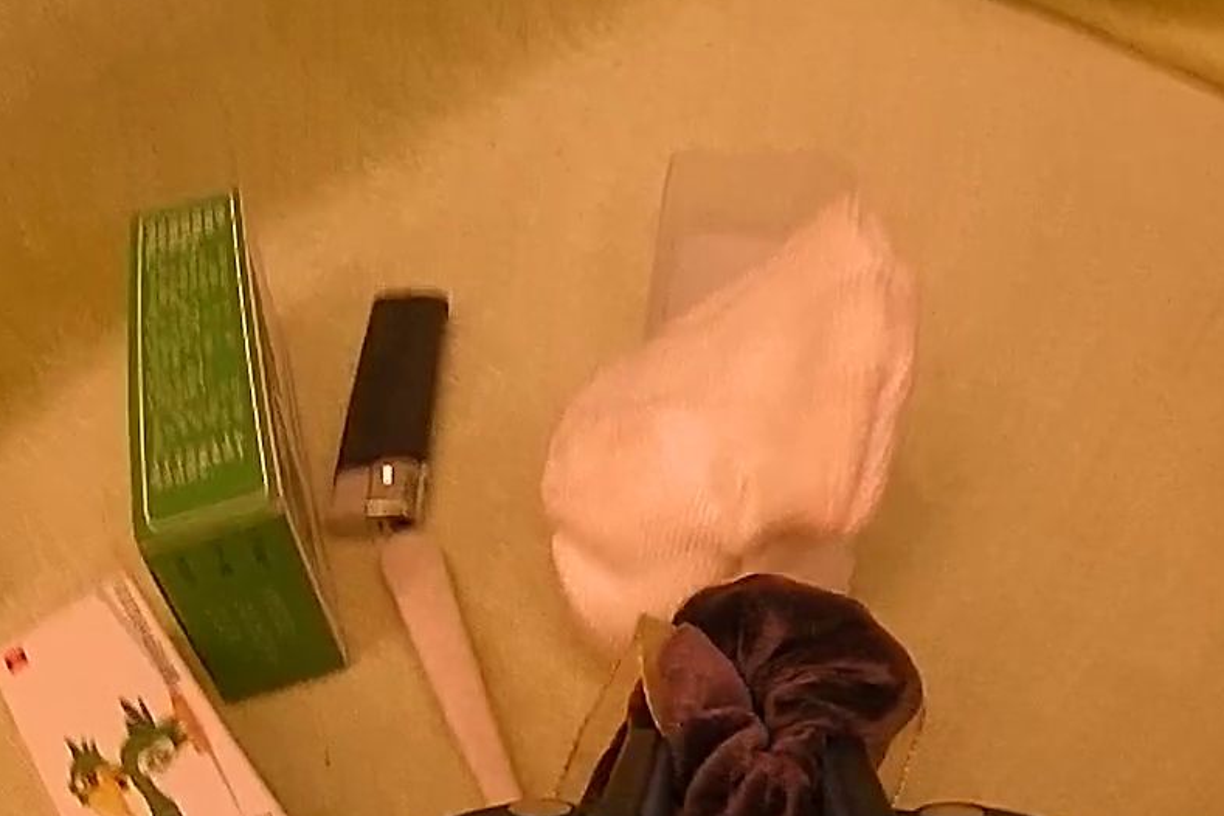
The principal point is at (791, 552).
Q: I need the 3D location of the white knitted sock in the camera's coordinate frame (x right, y down, z forward). What is it in centimeters?
A: (-0.2, -1.2, 21.8)
